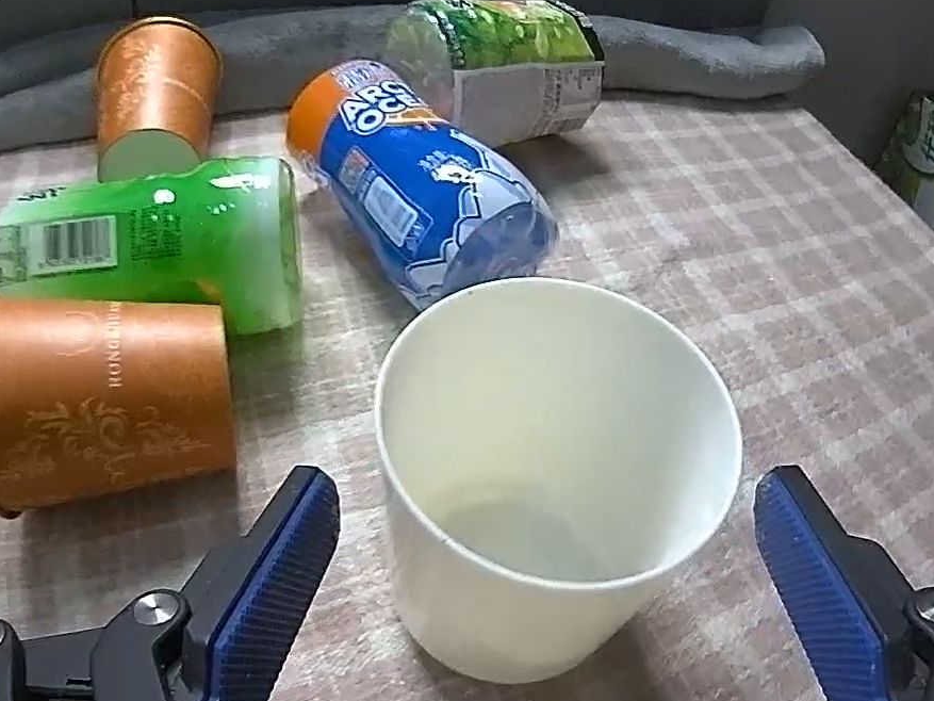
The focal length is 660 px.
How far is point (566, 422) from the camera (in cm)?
17.1
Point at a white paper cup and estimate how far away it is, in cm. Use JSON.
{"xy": [549, 477], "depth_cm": 18.5}
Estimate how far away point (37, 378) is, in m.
0.137
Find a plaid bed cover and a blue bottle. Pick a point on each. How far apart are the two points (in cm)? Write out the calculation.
Plaid bed cover: at (773, 251), depth ≈ 34.6 cm
Blue bottle: at (422, 189), depth ≈ 22.7 cm
Offset in the image plane ≈ 16.9 cm
Depth offset = 34.6 - 22.7 = 11.9 cm
Total distance = √(offset in the image plane² + depth offset²) = √(16.9² + 11.9²) = 20.7 cm
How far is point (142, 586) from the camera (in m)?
0.159
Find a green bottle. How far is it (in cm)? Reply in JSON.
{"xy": [156, 242], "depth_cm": 19.0}
